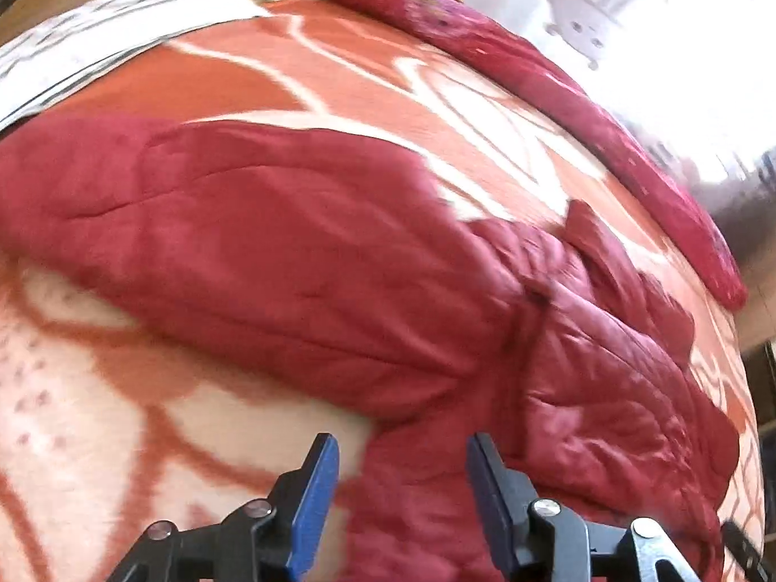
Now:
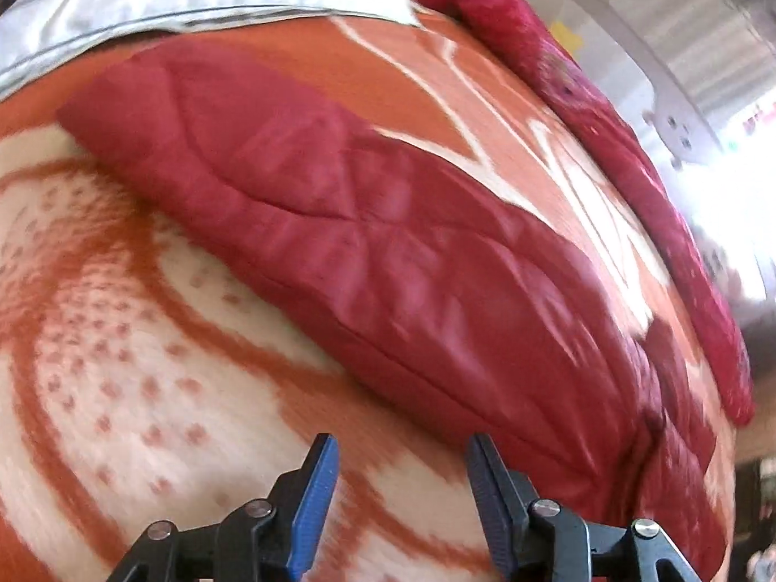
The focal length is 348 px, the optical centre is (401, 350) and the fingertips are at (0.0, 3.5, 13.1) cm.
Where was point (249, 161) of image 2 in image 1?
[60, 194]
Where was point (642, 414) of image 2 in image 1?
[522, 291]
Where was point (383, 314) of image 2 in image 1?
[148, 264]
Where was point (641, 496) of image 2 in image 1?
[529, 384]
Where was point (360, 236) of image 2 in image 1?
[137, 212]
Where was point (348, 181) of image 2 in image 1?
[136, 175]
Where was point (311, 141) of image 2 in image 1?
[103, 158]
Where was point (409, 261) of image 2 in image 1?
[173, 214]
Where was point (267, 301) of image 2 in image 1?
[87, 288]
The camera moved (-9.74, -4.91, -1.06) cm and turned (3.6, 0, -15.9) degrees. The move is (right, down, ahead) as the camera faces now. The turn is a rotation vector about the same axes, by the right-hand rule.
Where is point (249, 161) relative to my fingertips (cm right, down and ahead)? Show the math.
Match in image 1: (60, 194)
Lens distortion: too large to triangulate
Depth ≈ 13.0 cm
Right of the camera ≈ -6.9 cm
Down from the camera ≈ -8.6 cm
Offset = (right, down, depth) - fingertips = (-6.9, -8.6, 13.0) - (0.0, 3.5, 13.1) = (-6.9, -12.1, -0.1) cm
Between the fingers? no
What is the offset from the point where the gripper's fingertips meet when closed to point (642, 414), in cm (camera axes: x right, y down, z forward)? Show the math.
Match in image 1: (522, 291)
Lens distortion: too large to triangulate
Depth ≈ 18.9 cm
Right of the camera ≈ 16.1 cm
Down from the camera ≈ 4.3 cm
Offset = (right, down, depth) - fingertips = (16.1, 4.3, 18.9) - (0.0, 3.5, 13.1) = (16.1, 0.8, 5.8) cm
Between the fingers? no
